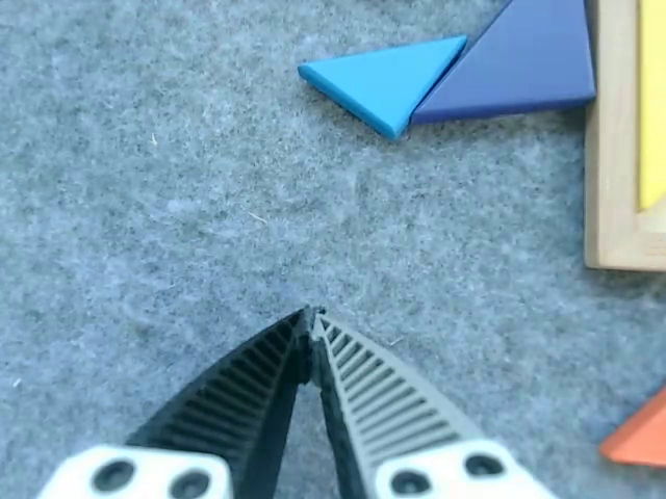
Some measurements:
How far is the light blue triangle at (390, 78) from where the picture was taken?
Depth: 13 centimeters.
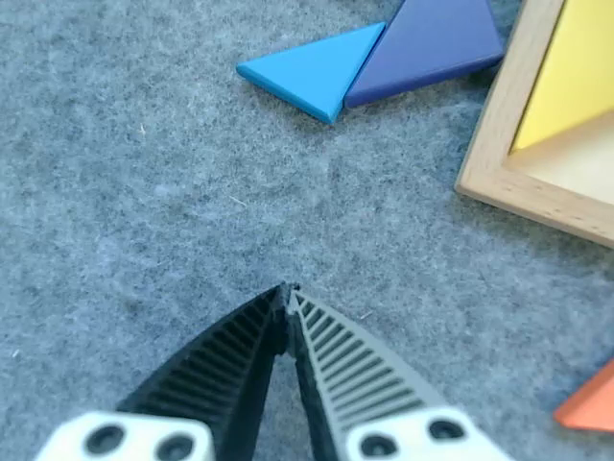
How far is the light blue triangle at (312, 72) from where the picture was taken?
Depth: 13 centimeters.
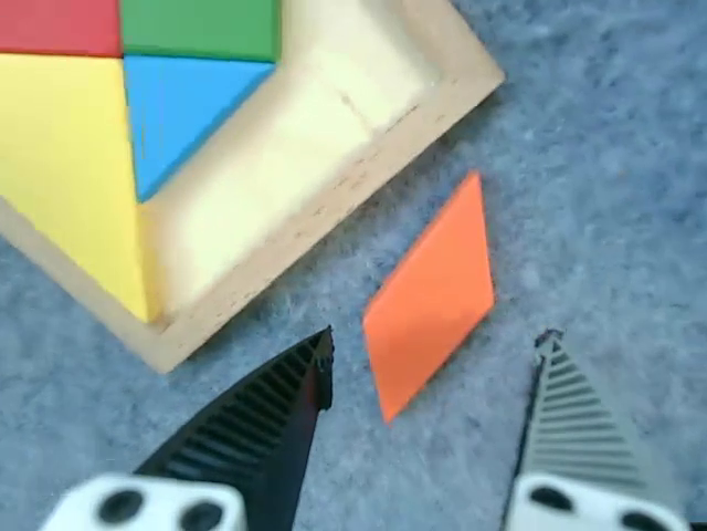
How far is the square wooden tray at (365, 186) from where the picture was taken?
Depth: 13 centimeters.
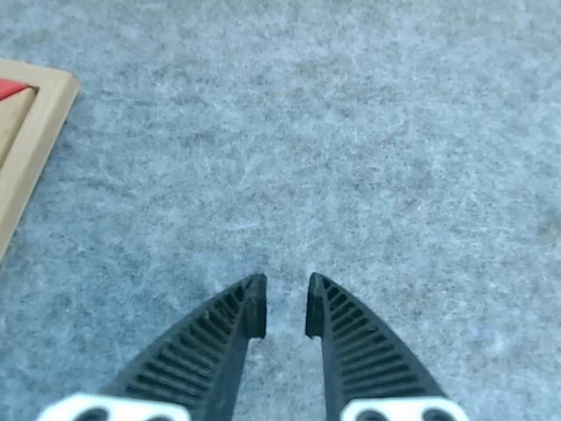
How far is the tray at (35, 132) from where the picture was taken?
Depth: 16 centimeters.
